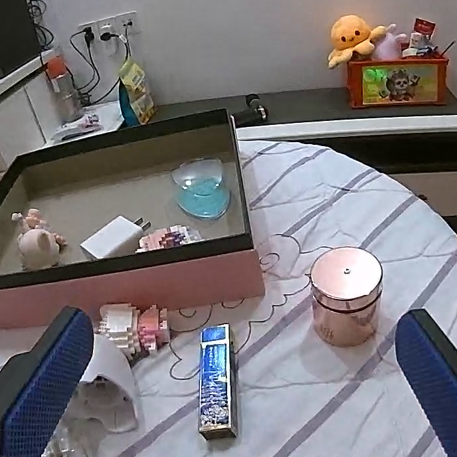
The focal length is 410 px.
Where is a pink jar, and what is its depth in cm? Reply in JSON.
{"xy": [346, 296], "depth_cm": 22.9}
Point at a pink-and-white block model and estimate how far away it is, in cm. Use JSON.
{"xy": [137, 326], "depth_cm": 27.5}
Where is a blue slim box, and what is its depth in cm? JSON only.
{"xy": [218, 376], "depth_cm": 23.6}
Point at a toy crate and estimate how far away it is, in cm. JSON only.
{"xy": [396, 84], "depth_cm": 119.1}
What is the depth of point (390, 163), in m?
1.17
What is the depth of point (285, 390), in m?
0.23
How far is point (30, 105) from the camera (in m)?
1.30
